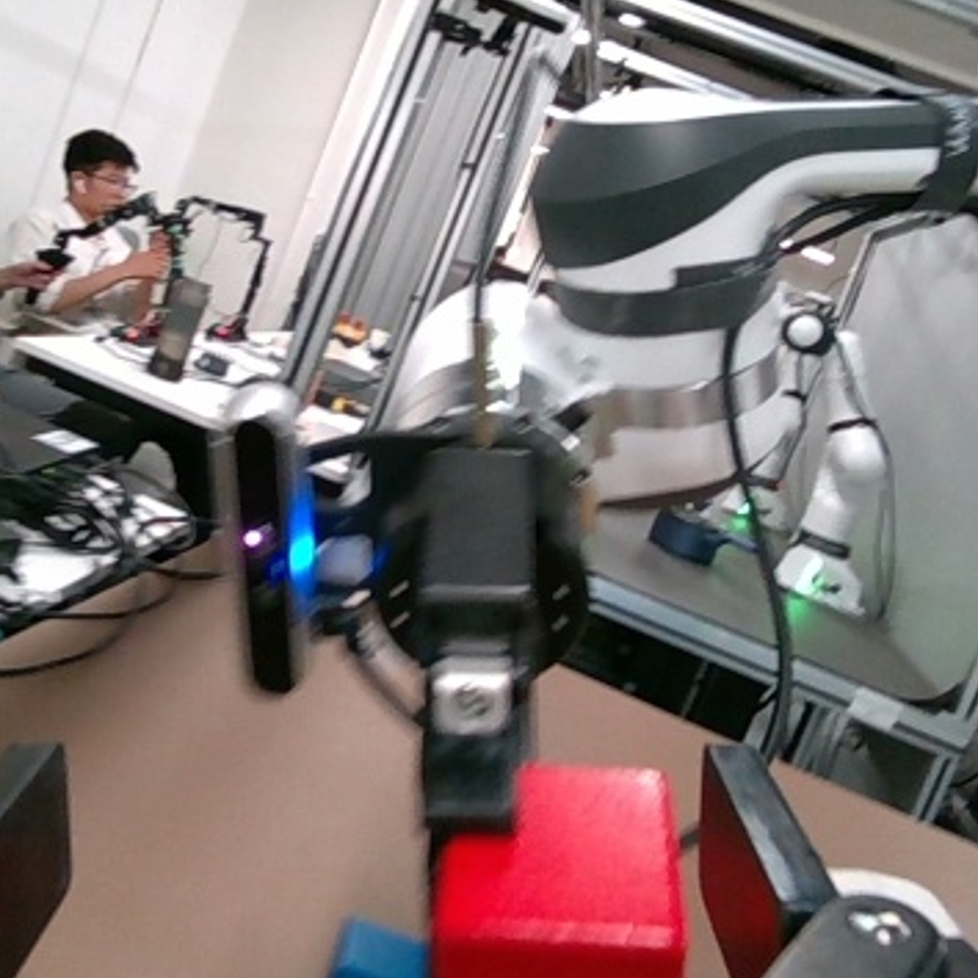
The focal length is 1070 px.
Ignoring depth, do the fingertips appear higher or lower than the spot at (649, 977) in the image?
higher
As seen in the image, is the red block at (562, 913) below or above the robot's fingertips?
below
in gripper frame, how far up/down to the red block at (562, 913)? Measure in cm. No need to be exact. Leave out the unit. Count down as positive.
8
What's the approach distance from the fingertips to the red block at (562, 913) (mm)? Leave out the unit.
92
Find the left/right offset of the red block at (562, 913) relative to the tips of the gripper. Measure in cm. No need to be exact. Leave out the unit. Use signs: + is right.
4
